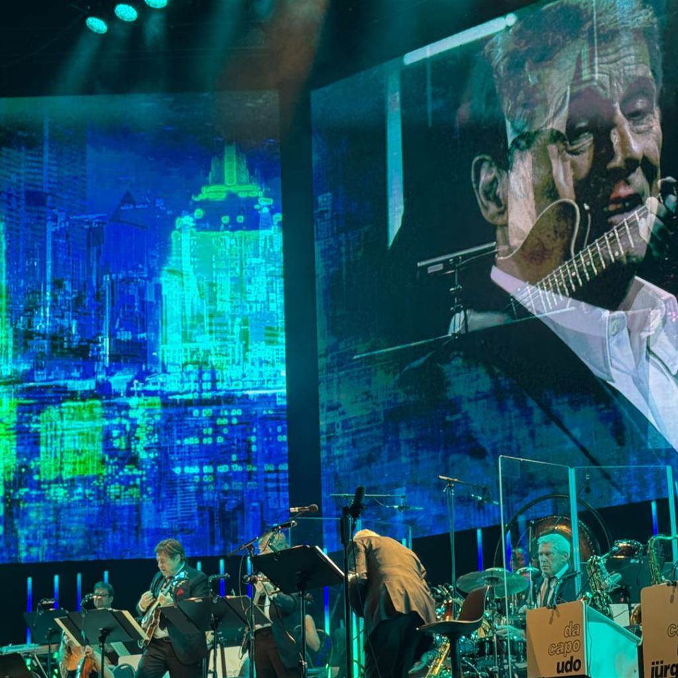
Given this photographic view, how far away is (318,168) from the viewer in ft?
79.5

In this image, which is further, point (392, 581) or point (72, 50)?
point (72, 50)

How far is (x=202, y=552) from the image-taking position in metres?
23.5

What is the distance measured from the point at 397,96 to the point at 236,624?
8.49m

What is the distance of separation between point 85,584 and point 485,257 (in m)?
6.28

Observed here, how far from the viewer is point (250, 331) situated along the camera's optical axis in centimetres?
2481

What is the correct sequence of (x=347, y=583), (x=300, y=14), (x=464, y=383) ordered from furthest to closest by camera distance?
(x=300, y=14) → (x=464, y=383) → (x=347, y=583)

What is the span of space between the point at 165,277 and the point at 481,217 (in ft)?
17.1

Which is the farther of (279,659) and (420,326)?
(420,326)

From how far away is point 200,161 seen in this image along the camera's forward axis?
1009 inches

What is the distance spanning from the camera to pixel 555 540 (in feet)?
48.6

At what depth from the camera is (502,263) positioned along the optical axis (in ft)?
68.2

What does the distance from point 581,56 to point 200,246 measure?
6.61 m

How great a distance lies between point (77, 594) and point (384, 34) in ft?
23.4

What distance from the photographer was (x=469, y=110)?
21922 millimetres

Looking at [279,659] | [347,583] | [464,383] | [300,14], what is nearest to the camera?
[347,583]

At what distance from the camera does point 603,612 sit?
14172mm

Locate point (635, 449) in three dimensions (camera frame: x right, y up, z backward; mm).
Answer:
(2561, -957, -18484)

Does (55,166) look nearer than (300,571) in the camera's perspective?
No

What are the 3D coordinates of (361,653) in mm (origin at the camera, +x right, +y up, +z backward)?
(177, -2433, -16562)

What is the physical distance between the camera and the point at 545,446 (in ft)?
64.1

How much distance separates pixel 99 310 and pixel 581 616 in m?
14.7

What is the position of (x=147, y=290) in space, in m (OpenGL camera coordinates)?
(-2.25, 0.56, -25.16)
